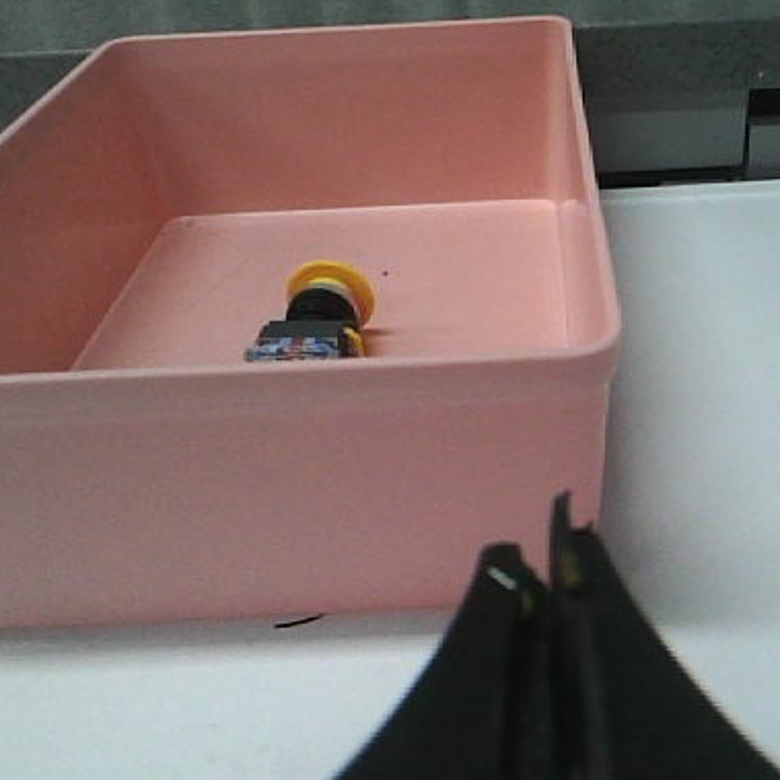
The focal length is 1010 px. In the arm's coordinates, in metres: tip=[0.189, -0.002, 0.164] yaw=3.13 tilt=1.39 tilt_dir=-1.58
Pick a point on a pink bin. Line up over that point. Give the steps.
Pink bin: pixel (247, 468)
Where the gripper would land: below the image
Error right in the image: about -0.087 m
Error up in the image: about 0.140 m
Image right, in the arm's axes = (cos(yaw), sin(yaw)) = (cos(3.13), sin(3.13)) = (-1.000, 0.012)
Image up, in the arm's axes = (-sin(yaw), cos(yaw)) = (-0.012, -1.000)
Move = error right * image right + error up * image up = -0.087 * (-1.000, 0.012) + 0.140 * (-0.012, -1.000) = (0.085, -0.141) m
New position = tip + move = (0.189, -0.002) + (0.085, -0.141) = (0.274, -0.143) m
Distance to move = sqrt(0.085^2 + (-0.141)^2) = 0.165 m
Lined up before moving (within 0.02 m)? 0.165 >= 0.02, so no
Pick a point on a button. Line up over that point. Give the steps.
Button: pixel (317, 315)
Where the gripper would land: below the image
Error right in the image: about -0.099 m
Error up in the image: about 0.284 m
Image right, in the arm's axes = (cos(yaw), sin(yaw)) = (cos(3.13), sin(3.13)) = (-1.000, 0.012)
Image up, in the arm's axes = (-sin(yaw), cos(yaw)) = (-0.012, -1.000)
Move = error right * image right + error up * image up = -0.099 * (-1.000, 0.012) + 0.284 * (-0.012, -1.000) = (0.096, -0.285) m
New position = tip + move = (0.189, -0.002) + (0.096, -0.285) = (0.285, -0.287) m
Distance to move = sqrt(0.096^2 + (-0.285)^2) = 0.301 m
Lined up before moving (within 0.02 m)? 0.301 >= 0.02, so no
